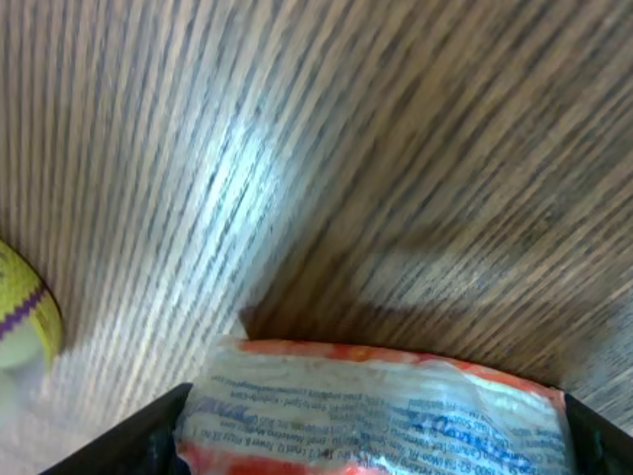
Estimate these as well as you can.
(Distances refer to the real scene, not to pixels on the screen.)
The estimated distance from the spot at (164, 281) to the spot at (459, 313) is six centimetres.
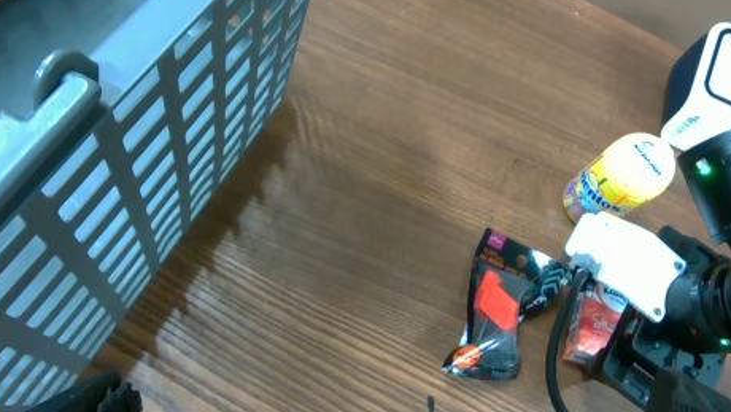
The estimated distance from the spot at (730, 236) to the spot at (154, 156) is thirty-one centimetres.
